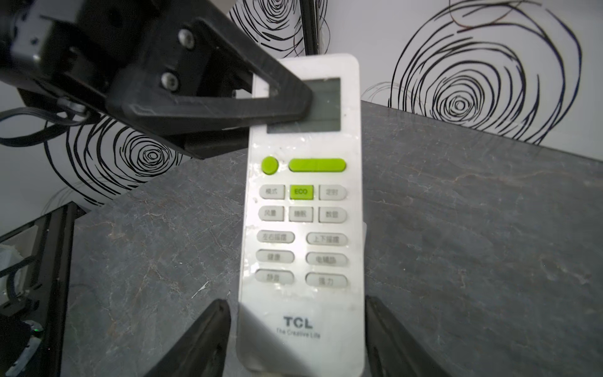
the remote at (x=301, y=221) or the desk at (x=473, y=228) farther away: the desk
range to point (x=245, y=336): 8.7 cm
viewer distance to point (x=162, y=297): 28.0 cm
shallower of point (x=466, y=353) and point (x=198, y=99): point (x=198, y=99)
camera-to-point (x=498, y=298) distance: 21.6 cm
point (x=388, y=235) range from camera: 28.9 cm
